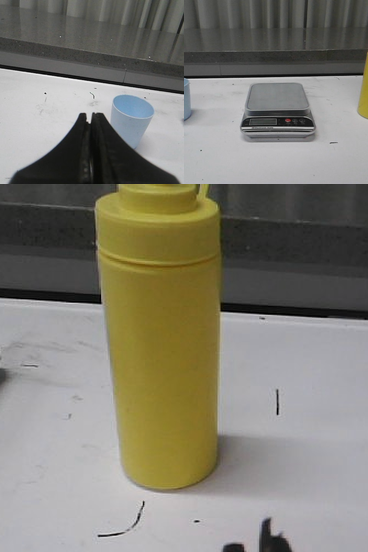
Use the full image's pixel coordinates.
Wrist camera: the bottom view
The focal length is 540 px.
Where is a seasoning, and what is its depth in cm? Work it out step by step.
Position in the image: (164, 349)
Endpoints: (108, 338), (220, 335)
Span in the image = sqrt((220 - 108)^2 + (338 - 335)^2) = 112 px
Physical span ≈ 5.9 cm
Distance from the camera = focal length * physical span / span in the image = 540 * 5.9 / 112 = 28.4 cm
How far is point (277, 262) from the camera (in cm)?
52.1
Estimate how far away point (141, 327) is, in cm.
27.0
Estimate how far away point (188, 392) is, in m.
0.30
